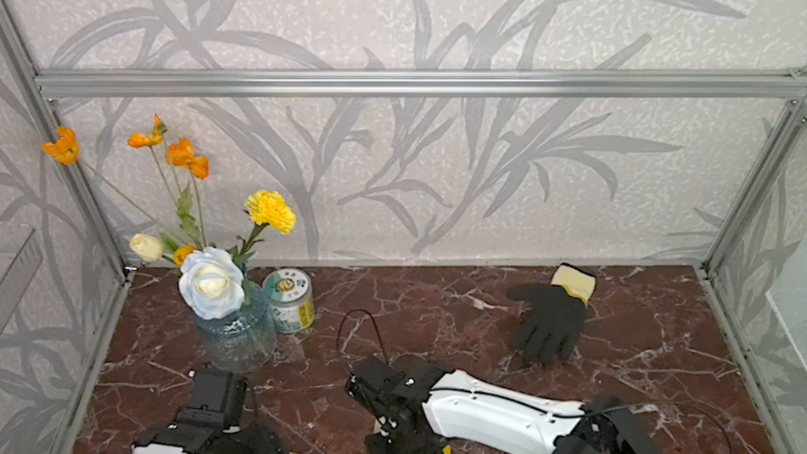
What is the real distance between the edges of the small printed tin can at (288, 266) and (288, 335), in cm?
12.3
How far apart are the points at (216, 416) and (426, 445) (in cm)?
27.5
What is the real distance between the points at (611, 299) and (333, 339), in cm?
53.1
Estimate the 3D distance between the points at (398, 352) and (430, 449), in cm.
26.2
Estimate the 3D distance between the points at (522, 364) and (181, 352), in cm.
60.1
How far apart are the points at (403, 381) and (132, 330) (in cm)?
63.1
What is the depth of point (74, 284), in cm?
112.6
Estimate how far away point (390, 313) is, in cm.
116.4
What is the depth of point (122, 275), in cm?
125.6
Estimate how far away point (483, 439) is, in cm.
65.7
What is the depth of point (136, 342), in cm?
112.1
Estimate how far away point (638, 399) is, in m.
1.052
